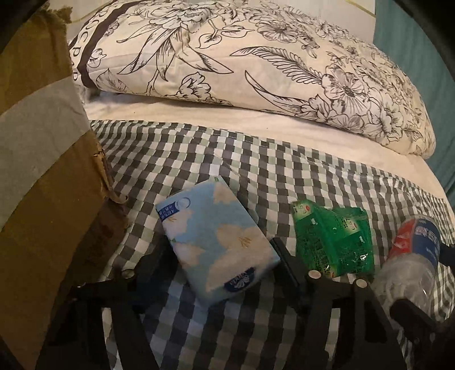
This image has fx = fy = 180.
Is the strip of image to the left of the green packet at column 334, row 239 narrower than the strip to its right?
no
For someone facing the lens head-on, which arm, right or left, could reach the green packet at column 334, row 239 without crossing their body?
left
